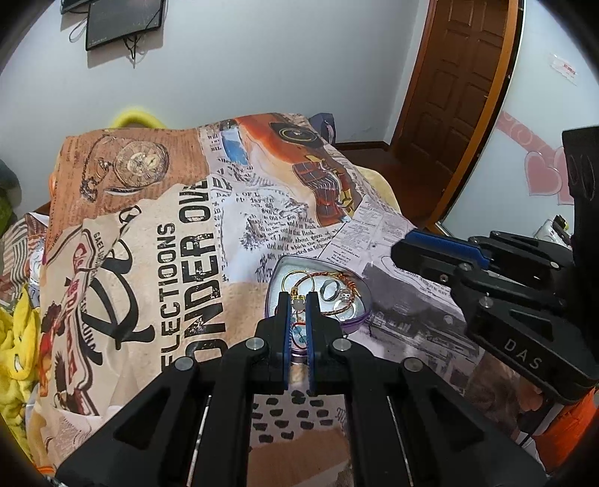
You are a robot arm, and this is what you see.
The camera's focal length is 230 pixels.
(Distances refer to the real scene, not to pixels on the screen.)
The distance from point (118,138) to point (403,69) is 2.127 m.
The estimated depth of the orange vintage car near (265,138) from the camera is 0.555 m.
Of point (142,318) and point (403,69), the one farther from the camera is point (403,69).
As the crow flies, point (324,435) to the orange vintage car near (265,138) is 0.607 m.
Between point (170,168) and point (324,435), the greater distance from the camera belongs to point (170,168).
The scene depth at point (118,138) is 0.364 m.
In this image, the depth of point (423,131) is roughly 1.600 m.
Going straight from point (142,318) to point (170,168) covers 0.342 m.
